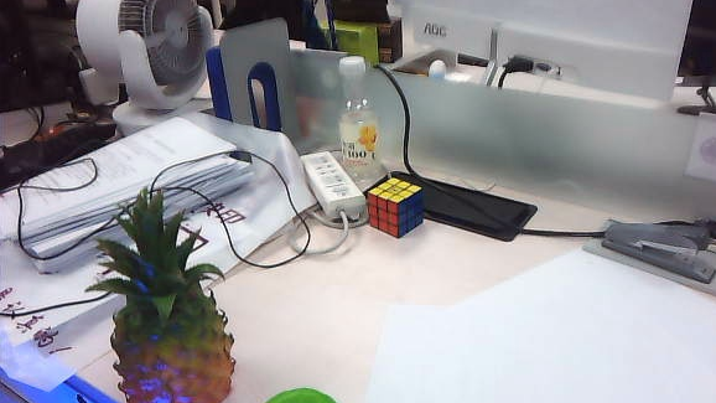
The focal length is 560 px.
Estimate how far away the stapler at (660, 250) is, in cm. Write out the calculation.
Actual size ≈ 5.3 cm
Edge pixels: (656, 265), (670, 225)
Apparent size = √((670 - 656)² + (265 - 225)²) = 42 px
Depth = focal length · actual size / apparent size = 560 · 5.3 / 42 = 70.7 cm
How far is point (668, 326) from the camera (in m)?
0.62
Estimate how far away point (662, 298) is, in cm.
66.4
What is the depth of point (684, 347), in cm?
59.5
